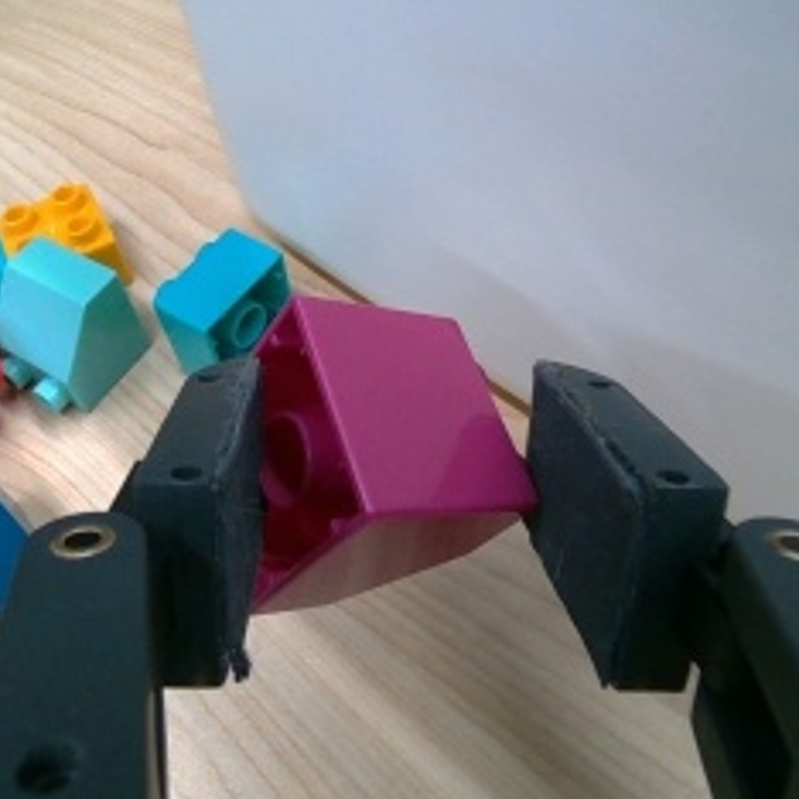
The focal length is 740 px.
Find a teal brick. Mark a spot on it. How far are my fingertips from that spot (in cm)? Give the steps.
Where the fingertips would meet: at (394, 439), depth ≈ 11.2 cm
Teal brick: at (223, 298), depth ≈ 18.8 cm
Ahead = object depth - fingertip depth = 18.8 - 11.2 = 7.6 cm
Right of the fingertips ≈ -3.7 cm
Down from the fingertips ≈ -3.1 cm
Distance = sqrt(ahead^2 + right^2 + down^2) = sqrt(7.6^2 + (-3.7)^2 + (-3.1)^2) = 9.0 cm
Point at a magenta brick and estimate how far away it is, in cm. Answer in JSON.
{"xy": [384, 438], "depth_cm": 9.2}
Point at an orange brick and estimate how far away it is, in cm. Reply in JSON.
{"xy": [63, 223], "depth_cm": 22.7}
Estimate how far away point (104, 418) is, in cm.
20.9
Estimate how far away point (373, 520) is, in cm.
8.7
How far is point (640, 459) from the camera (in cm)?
7.7
